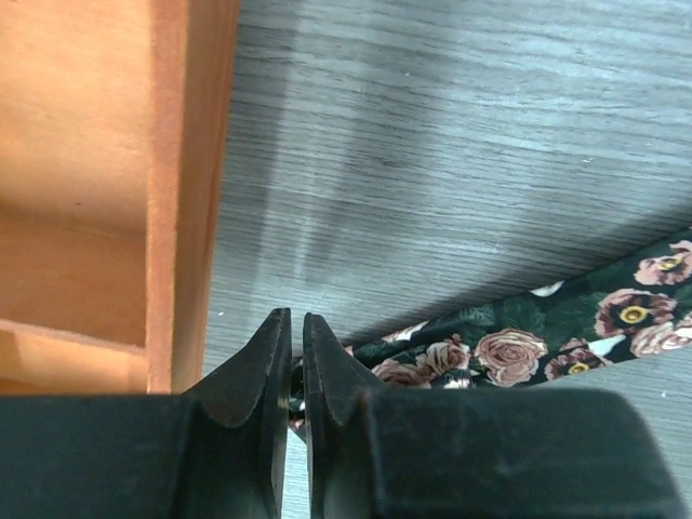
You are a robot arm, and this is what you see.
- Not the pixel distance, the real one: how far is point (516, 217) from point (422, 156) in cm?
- around 3.7 cm
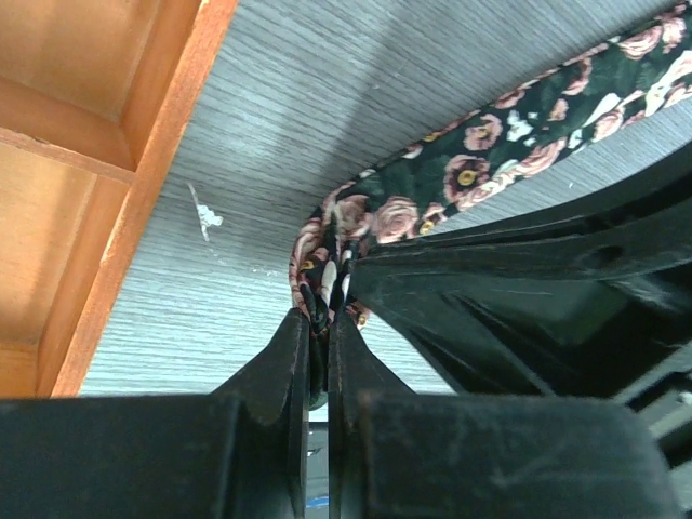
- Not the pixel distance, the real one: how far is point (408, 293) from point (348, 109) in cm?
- around 7.4 cm
